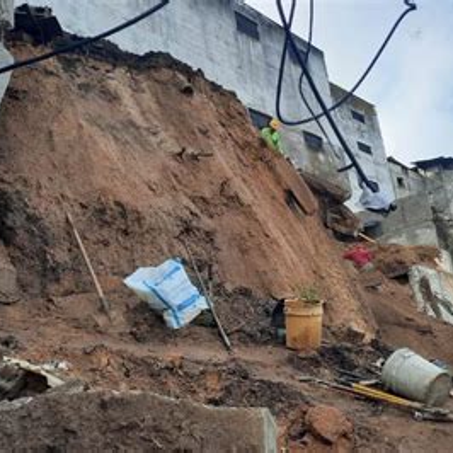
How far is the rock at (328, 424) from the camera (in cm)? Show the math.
Opposite edges: (312, 405), (338, 440)
True span ≈ 30.8 cm
Span in the image = √((338 − 312)² + (440 − 405)²) = 44 px
Focal length ≈ 650 px
Depth = focal length × true span ÷ span in the image = 650 × 30.8 ÷ 44 = 455.0 cm
